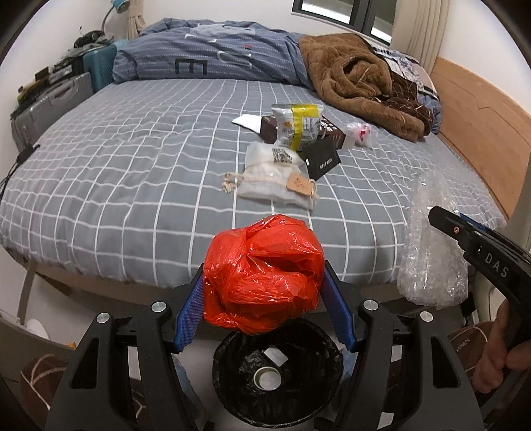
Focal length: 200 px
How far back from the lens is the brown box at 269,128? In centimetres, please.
35.3
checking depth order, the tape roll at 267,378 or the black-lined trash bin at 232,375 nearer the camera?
black-lined trash bin
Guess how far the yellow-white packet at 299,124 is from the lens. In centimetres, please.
29.1
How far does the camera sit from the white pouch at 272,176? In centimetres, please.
27.3
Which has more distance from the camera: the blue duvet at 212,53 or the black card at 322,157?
blue duvet
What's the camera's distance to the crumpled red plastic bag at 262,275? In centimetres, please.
9.7
